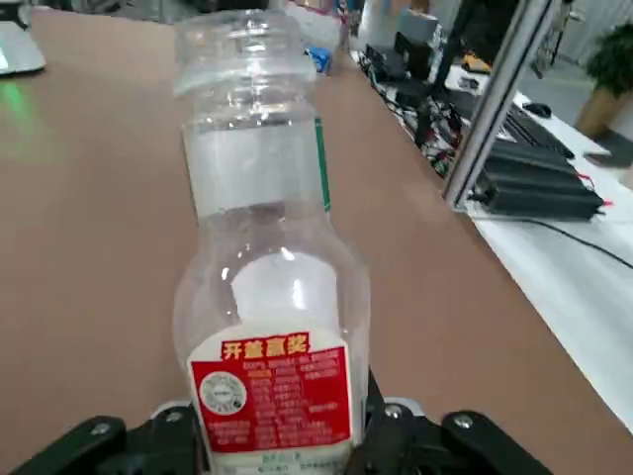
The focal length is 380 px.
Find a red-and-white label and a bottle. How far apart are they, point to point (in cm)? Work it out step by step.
Red-and-white label: at (275, 395), depth ≈ 10.2 cm
Bottle: at (271, 307), depth ≈ 9.9 cm
Difference in the image plane ≈ 2.4 cm
Depth difference = 10.2 - 9.9 = 0.3 cm
Total distance = √(difference in the image plane² + depth difference²) = √(2.4² + 0.3²) = 2.4 cm
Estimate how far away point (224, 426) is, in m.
0.104
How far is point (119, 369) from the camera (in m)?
0.404
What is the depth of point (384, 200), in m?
0.742
